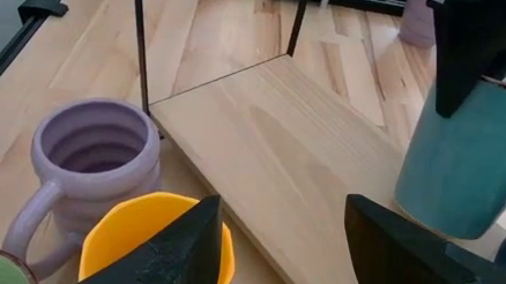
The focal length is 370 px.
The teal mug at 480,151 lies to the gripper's right.
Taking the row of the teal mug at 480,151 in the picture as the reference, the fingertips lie below it.
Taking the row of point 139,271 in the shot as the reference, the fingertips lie above it.
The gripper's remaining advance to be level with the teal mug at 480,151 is 6 in.
